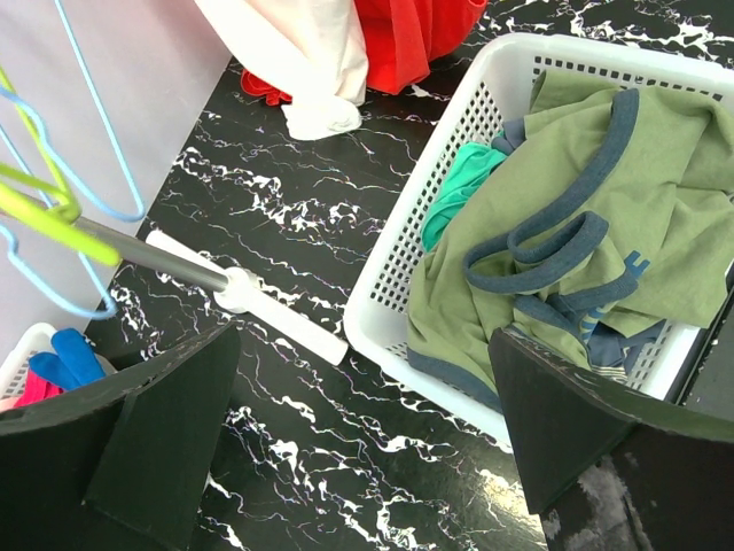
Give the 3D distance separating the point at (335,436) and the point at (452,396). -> 199mm.
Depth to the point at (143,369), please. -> 100mm.
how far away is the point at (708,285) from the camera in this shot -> 309mm.
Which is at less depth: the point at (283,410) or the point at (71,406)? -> The point at (71,406).
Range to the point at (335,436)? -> 522mm.
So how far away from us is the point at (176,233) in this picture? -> 686mm.
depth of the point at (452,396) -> 379mm.
